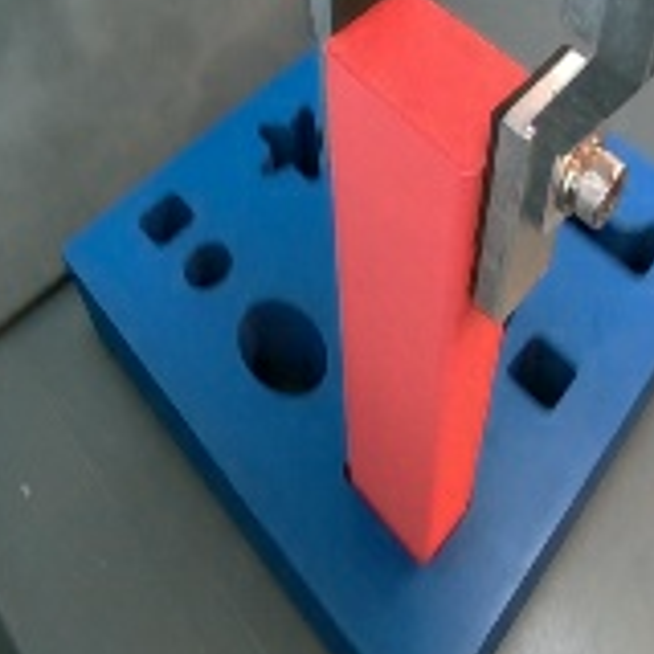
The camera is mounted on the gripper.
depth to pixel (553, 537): 9 inches.
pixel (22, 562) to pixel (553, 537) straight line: 9 inches.
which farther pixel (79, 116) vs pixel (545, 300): Pixel (79, 116).
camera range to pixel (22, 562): 12 inches.
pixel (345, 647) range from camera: 9 inches.
